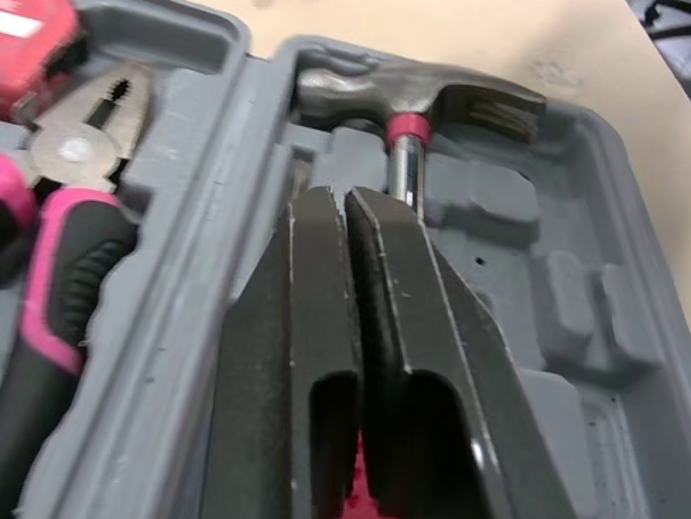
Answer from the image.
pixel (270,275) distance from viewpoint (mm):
78
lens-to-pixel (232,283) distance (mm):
121
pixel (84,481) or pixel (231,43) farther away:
pixel (231,43)
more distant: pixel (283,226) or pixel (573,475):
pixel (573,475)
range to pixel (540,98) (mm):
182
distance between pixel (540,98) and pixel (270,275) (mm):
139
